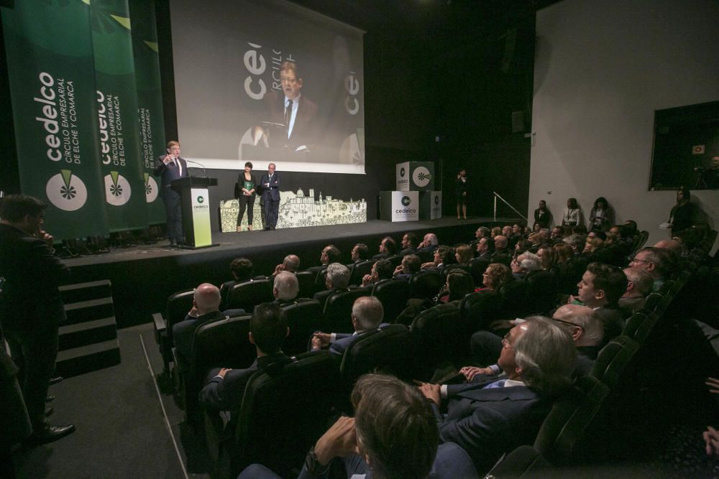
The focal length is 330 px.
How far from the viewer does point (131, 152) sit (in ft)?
15.5

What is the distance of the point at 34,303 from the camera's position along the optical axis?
180 centimetres

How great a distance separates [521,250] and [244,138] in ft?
17.3

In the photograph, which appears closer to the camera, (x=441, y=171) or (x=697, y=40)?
(x=697, y=40)

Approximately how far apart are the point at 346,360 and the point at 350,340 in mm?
180

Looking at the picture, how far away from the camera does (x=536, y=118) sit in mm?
8797

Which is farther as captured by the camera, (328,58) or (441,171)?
(441,171)

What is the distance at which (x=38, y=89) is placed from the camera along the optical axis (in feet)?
11.5

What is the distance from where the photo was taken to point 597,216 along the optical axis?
753 cm

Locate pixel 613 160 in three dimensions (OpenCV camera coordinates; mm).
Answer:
(5711, -1777, 7512)

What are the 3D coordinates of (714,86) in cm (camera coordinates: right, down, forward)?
(663, -286, 625)

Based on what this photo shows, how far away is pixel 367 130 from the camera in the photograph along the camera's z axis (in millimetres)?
9016

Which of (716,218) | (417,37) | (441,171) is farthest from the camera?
(441,171)

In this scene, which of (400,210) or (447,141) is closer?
(400,210)

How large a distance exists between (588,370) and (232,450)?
143 cm

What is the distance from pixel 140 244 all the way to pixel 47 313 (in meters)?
3.19

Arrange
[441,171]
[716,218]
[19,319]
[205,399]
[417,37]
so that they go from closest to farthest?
[205,399] < [19,319] < [716,218] < [417,37] < [441,171]

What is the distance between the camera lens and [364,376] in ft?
2.52

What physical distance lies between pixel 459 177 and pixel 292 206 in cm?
480

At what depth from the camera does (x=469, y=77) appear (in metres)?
10.1

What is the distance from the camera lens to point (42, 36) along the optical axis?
3537 mm

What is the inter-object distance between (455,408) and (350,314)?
124cm

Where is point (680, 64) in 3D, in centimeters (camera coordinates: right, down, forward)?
(630, -343, 656)
